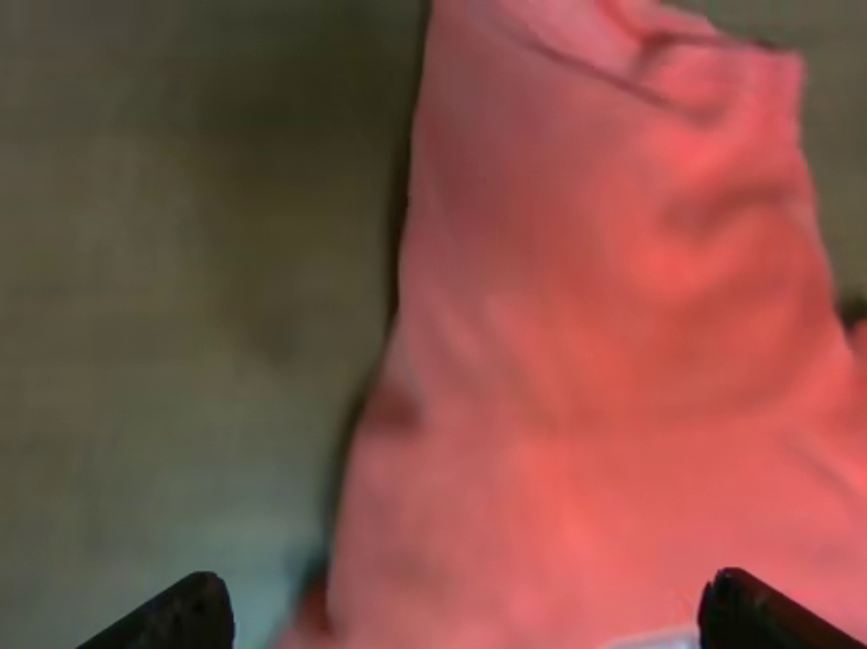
Input: Quick one: lateral offset from the jaws to the cloth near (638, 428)? In millimetres, please.
Output: right: 63mm
Input: I need the approach-axis distance from the fingertips to the cloth. In millimetres, please.
Output: 141mm
